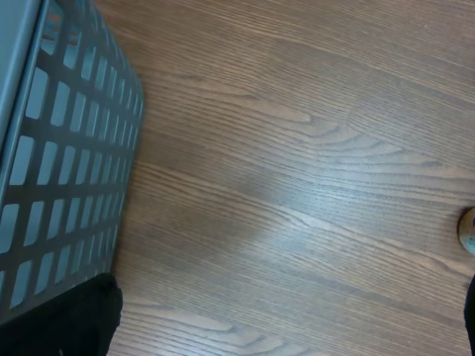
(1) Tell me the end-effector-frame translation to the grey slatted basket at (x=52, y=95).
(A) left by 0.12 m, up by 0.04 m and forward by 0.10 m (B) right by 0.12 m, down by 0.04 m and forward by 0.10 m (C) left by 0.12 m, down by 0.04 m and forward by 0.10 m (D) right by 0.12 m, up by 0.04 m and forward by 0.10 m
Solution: A
